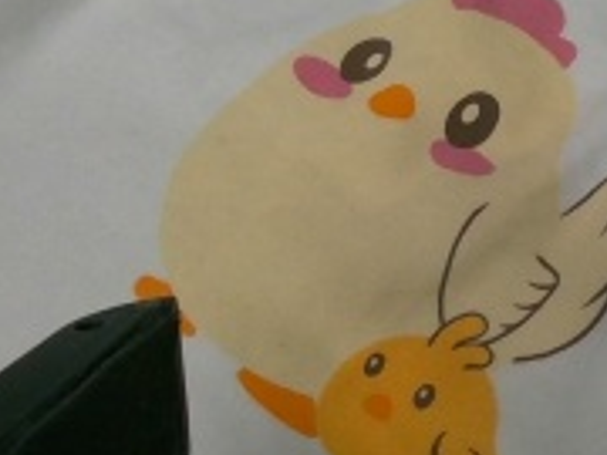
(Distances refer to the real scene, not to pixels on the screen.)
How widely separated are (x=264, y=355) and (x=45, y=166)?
0.227ft

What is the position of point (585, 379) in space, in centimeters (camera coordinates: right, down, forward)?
(4.5, 2.5, 11.2)

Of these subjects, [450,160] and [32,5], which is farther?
[32,5]

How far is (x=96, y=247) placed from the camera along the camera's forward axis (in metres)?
0.15

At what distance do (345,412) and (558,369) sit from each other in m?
0.04

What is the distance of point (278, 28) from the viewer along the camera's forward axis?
0.577 ft

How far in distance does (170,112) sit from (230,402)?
0.230 ft

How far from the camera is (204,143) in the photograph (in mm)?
162

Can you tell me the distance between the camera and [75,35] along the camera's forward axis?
19.2 cm

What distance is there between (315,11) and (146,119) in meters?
0.04

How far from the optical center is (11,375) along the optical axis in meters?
0.07

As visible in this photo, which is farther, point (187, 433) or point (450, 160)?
point (450, 160)

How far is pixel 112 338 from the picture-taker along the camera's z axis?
7.5 cm

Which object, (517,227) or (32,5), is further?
(32,5)

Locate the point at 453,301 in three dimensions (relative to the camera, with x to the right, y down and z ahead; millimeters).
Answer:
(26, 13, 127)

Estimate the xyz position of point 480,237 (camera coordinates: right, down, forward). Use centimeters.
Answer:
(3.2, 0.2, 13.2)

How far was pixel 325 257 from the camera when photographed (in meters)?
0.14

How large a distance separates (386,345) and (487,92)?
5.9cm

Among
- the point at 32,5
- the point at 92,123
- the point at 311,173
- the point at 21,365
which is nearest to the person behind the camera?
the point at 21,365

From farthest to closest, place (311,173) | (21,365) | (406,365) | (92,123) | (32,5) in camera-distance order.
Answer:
(32,5) > (92,123) > (311,173) > (406,365) > (21,365)

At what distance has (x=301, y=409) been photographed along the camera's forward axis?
124mm

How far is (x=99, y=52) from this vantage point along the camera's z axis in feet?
0.61

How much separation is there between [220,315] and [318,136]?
1.67 inches
